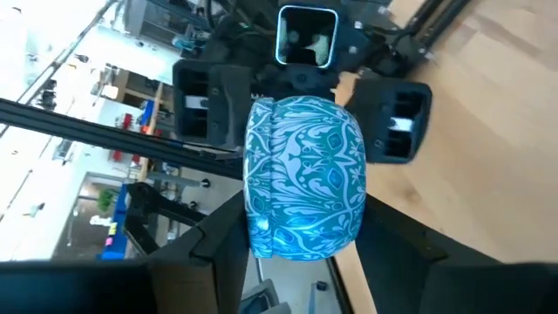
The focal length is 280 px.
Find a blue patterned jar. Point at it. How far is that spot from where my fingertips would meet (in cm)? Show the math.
Where the fingertips would meet: at (305, 202), depth ≈ 10.9 cm
Blue patterned jar: at (305, 160), depth ≈ 8.6 cm
Ahead = object depth − fingertip depth = 8.6 − 10.9 = -2.3 cm
Right of the fingertips ≈ -0.2 cm
Down from the fingertips ≈ -1.7 cm
Straight-line distance = √(ahead² + right² + down²) = √((-2.3)² + (-0.2)² + (-1.7)²) = 2.9 cm
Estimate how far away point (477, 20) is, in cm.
45.8
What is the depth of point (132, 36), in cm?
473.6
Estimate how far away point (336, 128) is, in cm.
9.2
